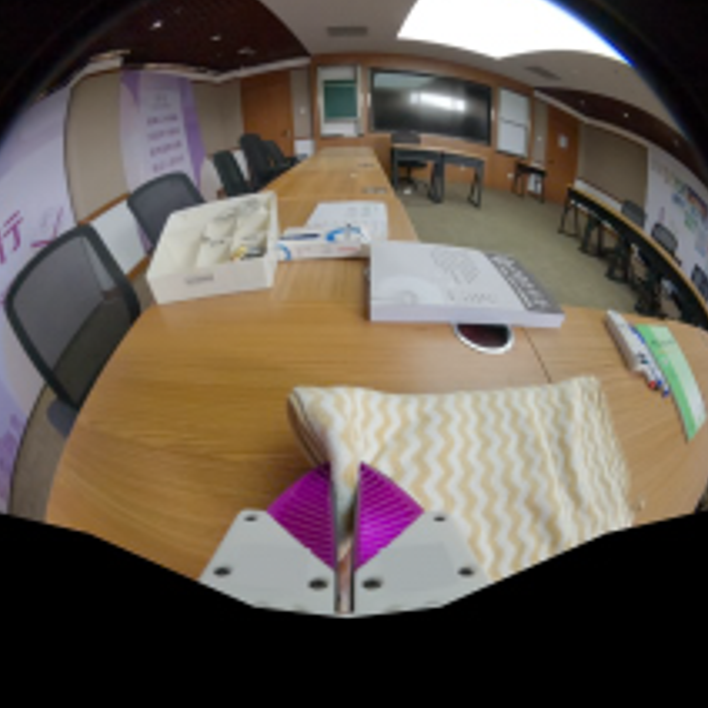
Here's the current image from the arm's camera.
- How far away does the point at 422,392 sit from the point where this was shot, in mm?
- Estimated at 284 millimetres.
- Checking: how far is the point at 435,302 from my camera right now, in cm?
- It's roughly 35.1 centimetres from the lens.
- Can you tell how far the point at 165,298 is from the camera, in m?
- I'd say 0.414 metres.
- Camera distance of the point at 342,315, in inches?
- 14.9 inches from the camera.
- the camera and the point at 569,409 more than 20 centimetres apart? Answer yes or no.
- Yes
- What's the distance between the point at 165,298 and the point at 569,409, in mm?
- Best guess: 617 millimetres.
